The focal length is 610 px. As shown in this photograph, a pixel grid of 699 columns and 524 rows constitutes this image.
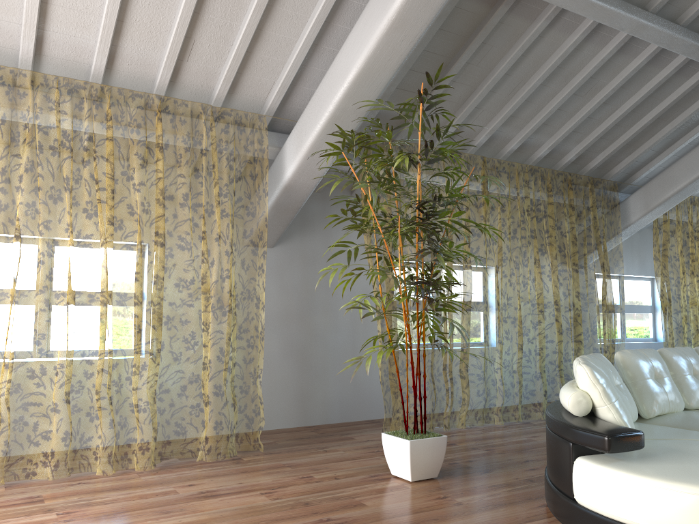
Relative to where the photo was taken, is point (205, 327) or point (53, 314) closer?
point (53, 314)

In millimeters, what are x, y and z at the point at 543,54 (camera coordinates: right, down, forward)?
(1609, -1723, 5034)

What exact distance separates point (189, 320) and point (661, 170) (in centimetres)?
755

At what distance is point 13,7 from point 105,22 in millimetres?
513

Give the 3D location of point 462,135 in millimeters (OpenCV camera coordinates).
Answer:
(1070, -1200, 5736)

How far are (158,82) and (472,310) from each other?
7.04 metres

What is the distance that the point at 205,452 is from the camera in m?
9.48

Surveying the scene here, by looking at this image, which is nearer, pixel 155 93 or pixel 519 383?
pixel 155 93

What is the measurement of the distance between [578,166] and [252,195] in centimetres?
588

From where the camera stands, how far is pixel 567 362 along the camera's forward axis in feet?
34.3

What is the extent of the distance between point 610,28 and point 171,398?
27.8 feet

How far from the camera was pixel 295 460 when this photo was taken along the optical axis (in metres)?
4.28

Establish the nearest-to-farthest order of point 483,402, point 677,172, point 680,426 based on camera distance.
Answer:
point 680,426 < point 677,172 < point 483,402

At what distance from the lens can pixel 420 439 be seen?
369 centimetres

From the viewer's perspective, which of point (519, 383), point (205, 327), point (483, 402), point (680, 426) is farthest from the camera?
point (205, 327)

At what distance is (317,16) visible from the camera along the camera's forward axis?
13.5 ft

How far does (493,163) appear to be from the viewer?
1026 centimetres

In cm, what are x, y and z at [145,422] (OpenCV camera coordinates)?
(-337, 265, 998)

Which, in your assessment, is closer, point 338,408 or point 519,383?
point 338,408

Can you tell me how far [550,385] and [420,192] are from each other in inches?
294

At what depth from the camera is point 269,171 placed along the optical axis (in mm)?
5030

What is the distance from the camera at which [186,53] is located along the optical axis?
13.8 ft

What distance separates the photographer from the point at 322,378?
18.9ft
